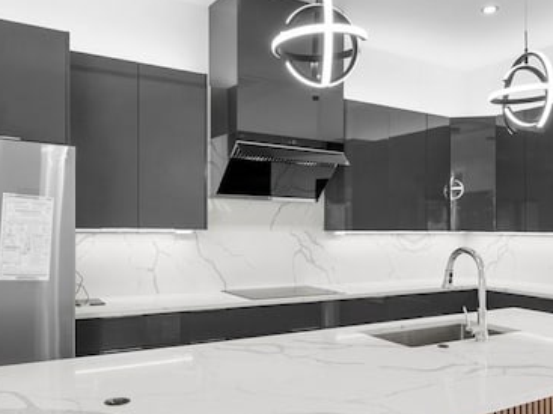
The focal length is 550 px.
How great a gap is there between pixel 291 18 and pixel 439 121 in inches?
113

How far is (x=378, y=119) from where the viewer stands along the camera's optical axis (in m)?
4.28

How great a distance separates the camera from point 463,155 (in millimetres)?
4632

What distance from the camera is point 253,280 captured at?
13.3 ft

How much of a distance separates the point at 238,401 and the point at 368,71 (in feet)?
12.5

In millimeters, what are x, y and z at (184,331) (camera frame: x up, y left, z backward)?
(-731, 532, -3207)

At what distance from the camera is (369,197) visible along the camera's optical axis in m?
4.25

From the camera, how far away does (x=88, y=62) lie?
3.28 meters

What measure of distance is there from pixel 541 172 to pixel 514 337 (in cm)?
247

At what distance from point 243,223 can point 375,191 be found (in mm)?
1065

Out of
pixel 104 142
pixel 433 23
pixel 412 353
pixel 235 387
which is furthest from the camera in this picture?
pixel 433 23

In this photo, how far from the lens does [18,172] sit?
104 inches

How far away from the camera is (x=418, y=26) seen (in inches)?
169

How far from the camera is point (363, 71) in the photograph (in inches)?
185

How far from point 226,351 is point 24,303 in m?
1.18

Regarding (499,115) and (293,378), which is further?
(499,115)

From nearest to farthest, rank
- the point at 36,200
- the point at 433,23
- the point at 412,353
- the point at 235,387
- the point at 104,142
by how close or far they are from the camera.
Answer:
the point at 235,387
the point at 412,353
the point at 36,200
the point at 104,142
the point at 433,23

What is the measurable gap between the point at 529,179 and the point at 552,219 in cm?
38

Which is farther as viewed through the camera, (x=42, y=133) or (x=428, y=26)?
(x=428, y=26)

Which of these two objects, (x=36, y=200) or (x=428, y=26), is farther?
(x=428, y=26)

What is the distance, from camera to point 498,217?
4.52 m

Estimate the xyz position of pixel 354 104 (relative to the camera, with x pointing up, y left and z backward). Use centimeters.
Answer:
(76, -59, -416)

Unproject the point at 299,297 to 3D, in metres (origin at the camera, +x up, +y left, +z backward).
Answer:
(-0.60, -0.15, -3.59)
